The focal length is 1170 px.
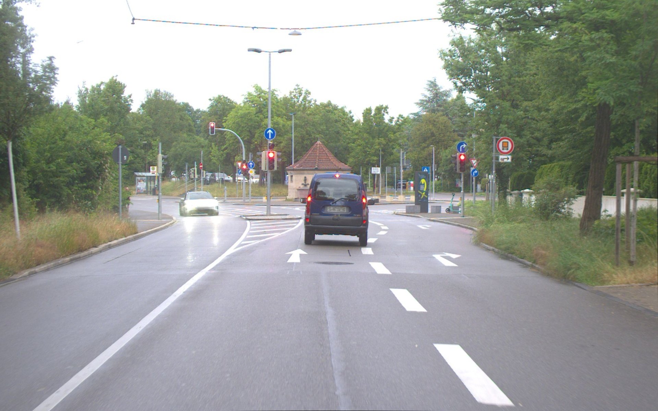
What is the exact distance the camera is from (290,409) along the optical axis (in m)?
7.81

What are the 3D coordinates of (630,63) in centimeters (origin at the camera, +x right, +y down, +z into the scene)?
(493, -222, 1903)

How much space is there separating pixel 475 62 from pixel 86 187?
18108mm

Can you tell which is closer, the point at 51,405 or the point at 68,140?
the point at 51,405

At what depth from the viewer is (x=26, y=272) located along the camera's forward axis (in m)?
20.0

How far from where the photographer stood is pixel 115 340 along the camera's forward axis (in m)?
11.2

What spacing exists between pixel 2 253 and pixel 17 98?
3405 mm

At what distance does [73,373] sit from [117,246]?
66.7ft

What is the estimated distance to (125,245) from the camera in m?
29.5

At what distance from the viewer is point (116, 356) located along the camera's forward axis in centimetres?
1030

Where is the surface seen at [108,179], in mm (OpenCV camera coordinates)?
(-9846, -963, 52982)

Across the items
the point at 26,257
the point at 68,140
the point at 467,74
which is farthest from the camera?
the point at 467,74

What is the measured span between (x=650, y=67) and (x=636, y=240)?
3.04 meters

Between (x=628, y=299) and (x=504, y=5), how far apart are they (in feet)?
24.0

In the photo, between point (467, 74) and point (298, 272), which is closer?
point (298, 272)

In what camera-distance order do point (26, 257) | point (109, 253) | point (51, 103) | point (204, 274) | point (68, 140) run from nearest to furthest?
point (204, 274) → point (26, 257) → point (51, 103) → point (109, 253) → point (68, 140)

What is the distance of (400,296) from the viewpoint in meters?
15.9

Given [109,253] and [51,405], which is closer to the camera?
[51,405]

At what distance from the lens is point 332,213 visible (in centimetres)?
2910

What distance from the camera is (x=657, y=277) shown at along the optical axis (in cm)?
1837

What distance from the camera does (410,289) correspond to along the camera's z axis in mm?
16859

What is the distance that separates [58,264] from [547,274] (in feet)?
29.9

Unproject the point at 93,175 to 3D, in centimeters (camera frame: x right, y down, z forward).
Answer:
(-1058, -116, 5319)
